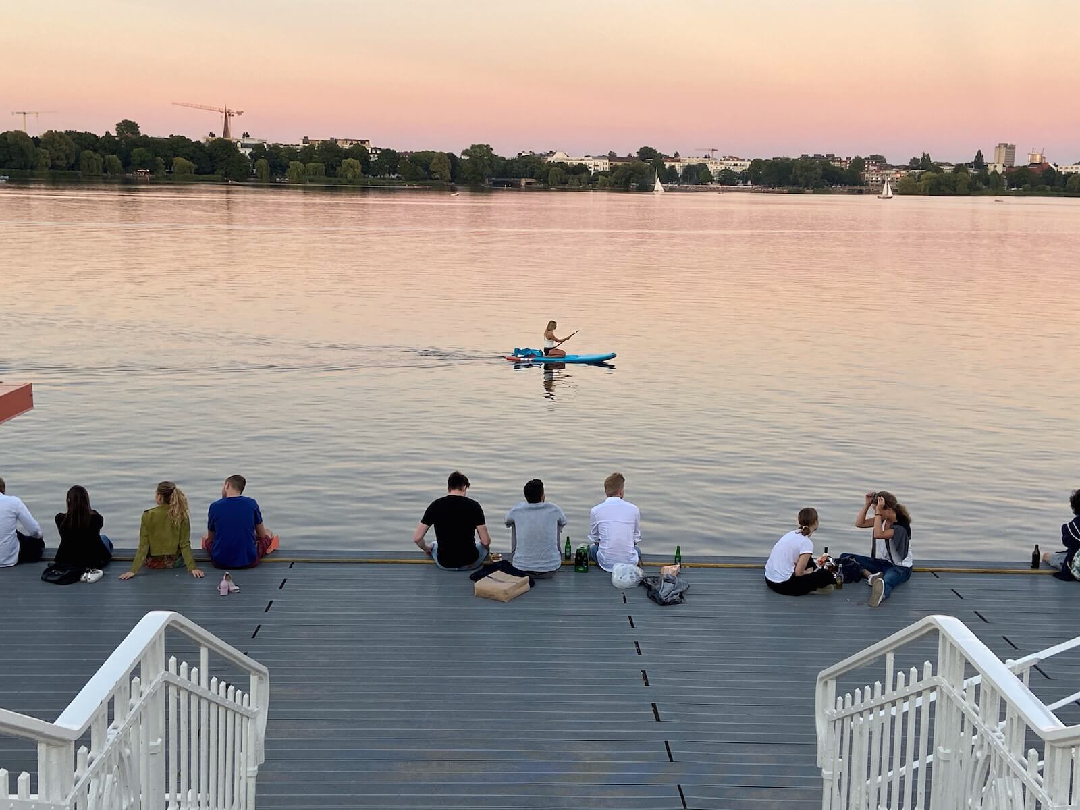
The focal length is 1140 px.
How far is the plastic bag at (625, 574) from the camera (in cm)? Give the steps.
Edges: (611, 575), (643, 575)
Physical size ≈ 31.2 cm
Size in the image = 643 - 611 = 32 px
Depth = focal length * physical size / size in the image = 1140 * 31.2 / 32 = 1111.5 cm
